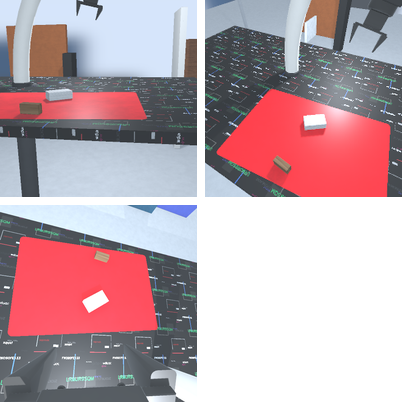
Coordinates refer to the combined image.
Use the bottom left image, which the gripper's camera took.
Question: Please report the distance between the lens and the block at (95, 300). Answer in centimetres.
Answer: Around 42.8cm.

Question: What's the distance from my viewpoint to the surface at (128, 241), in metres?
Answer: Around 1.691m.

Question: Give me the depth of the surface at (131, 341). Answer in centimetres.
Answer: Around 46.5cm.

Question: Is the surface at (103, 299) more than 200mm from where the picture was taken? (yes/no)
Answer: Yes.

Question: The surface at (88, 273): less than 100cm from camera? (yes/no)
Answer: Yes.

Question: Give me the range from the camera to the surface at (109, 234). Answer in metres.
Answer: Around 1.613m.

